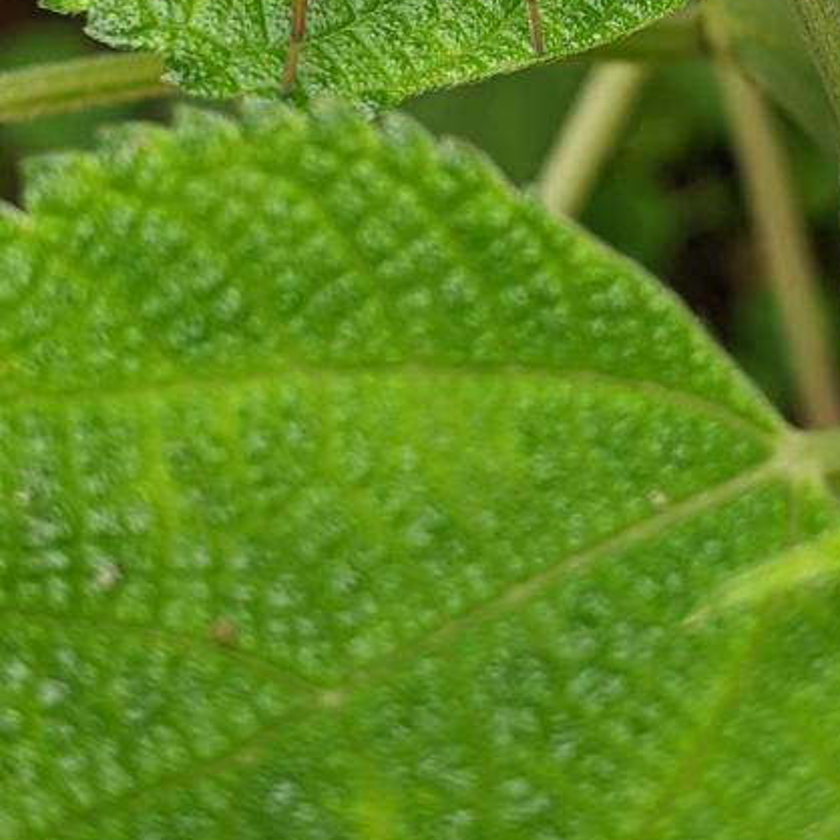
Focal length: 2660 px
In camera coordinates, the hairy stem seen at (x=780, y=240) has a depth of 187 mm.
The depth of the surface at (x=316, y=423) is 116 mm.
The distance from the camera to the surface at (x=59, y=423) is 115 mm.
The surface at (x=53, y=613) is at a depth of 114 mm.
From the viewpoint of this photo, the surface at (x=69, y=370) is 115 mm away.
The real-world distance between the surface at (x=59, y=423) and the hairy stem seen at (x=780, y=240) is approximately 82 mm.
